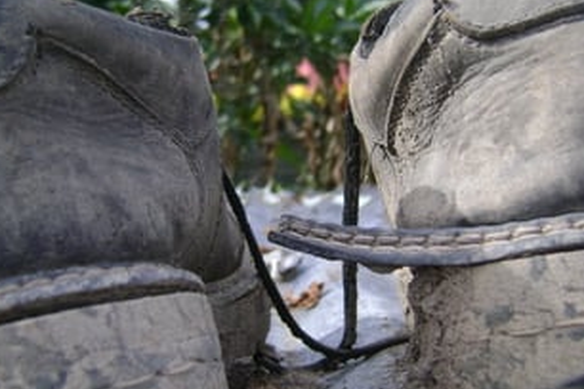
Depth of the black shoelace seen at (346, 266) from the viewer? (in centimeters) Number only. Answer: 40.6
